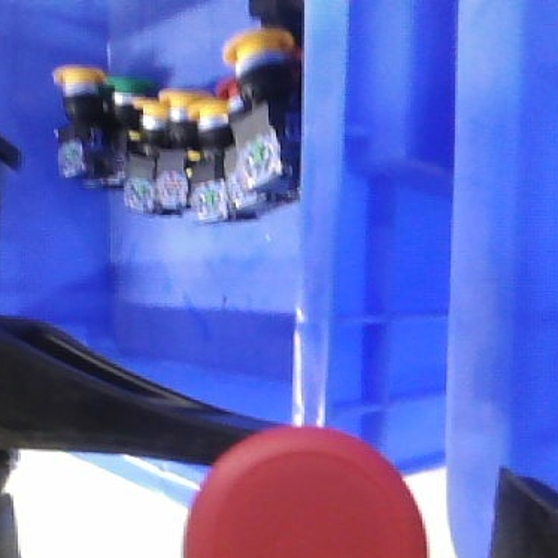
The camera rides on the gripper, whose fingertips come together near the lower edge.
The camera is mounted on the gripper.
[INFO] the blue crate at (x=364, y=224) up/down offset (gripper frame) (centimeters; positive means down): -3.1
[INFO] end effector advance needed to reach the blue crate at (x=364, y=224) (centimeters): 9.9
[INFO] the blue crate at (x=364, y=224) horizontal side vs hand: right
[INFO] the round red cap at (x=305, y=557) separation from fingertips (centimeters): 1.3
